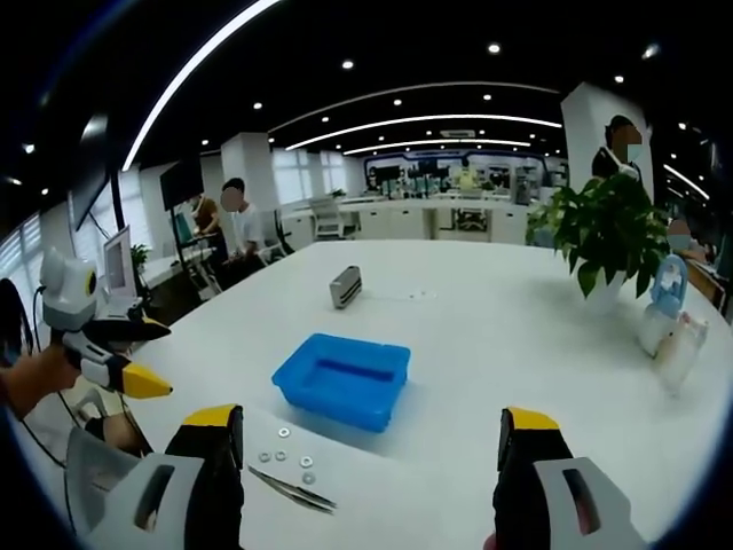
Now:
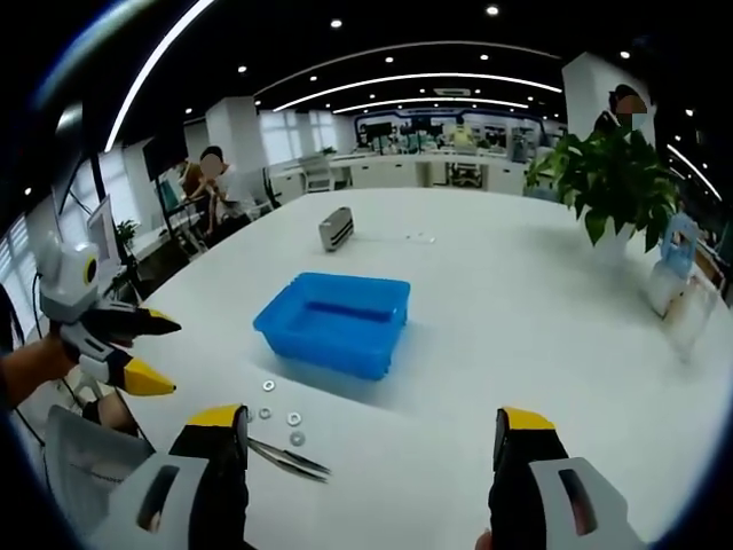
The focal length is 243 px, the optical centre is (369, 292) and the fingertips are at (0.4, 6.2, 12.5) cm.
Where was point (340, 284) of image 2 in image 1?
[349, 347]
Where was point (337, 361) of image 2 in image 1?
[344, 415]
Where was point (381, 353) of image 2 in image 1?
[383, 410]
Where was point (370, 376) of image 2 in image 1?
[372, 428]
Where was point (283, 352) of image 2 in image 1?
[297, 404]
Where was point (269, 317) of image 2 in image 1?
[285, 374]
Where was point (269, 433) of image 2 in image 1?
[284, 472]
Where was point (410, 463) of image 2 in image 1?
[405, 500]
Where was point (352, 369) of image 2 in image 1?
[356, 422]
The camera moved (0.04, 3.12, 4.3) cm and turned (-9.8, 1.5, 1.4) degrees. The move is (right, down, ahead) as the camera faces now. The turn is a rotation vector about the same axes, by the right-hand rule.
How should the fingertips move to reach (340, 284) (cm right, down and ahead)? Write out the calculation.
Match in image 1: (349, 347)
Lens distortion: small
Corrected for the turn = (349, 347) rotated by (9.8, -1.5, -1.4) degrees = (344, 305)
Disparity in y = 305 - 284 = 21 px
Pixels from centre = 305 - 292 = 13 px
Depth = (focal length × move down - pixels from centre × move ahead) / disparity = (243 × 3.12 - 13 × 4.3) / 21 = (758.16 - 55.9) / 21 = 702.26 / 21 = 33.4 cm
Right of the camera = (x - centre x) × depth / focal length = (340 - 369) × 33.4 / 243 = -4.0 cm
Down from the camera = (y - centre y) × depth / focal length = (284 - 292) × 33.4 / 243 = -1.1 cm
Offset = (right, down, depth) - fingertips = (-4.0, -1.1, 33.4) - (0.4, 6.2, 12.5) = (-4.4, -7.3, 20.9) cm
If I closed now, would that point be between the fingertips? no
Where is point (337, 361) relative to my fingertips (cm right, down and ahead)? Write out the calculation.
Match in image 1: (344, 415)
Lens distortion: small
Corrected for the turn = (344, 415) rotated by (9.8, -1.5, -1.4) degrees = (342, 367)
Disparity in y = 367 - 361 = 6 px, too small to triangulate
Estimated depth ≈ 24.8 cm
Right of the camera ≈ -3.4 cm
Down from the camera ≈ 7.3 cm
Offset = (right, down, depth) - fingertips = (-3.4, 7.3, 24.8) - (0.4, 6.2, 12.5) = (-3.8, 1.1, 12.3) cm
If I closed now, would that point be between the fingertips? no
